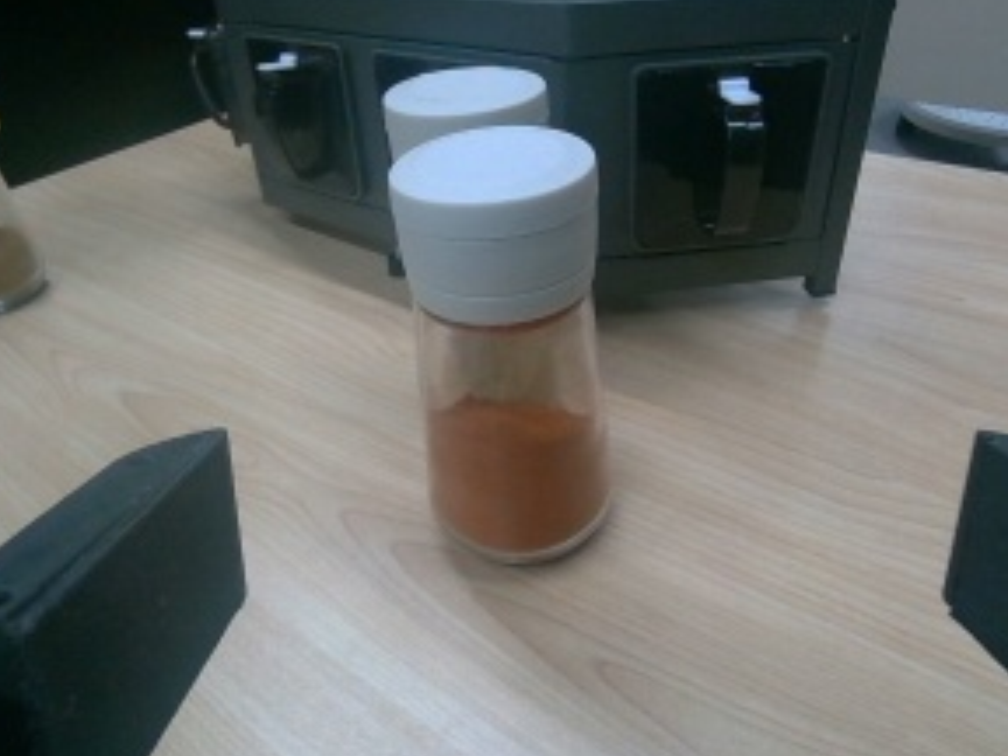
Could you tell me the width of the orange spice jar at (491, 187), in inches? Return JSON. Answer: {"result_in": 2.3}
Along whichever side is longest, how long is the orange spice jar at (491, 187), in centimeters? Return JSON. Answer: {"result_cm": 15.2}
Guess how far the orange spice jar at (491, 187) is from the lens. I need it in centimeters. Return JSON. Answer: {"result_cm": 21.2}
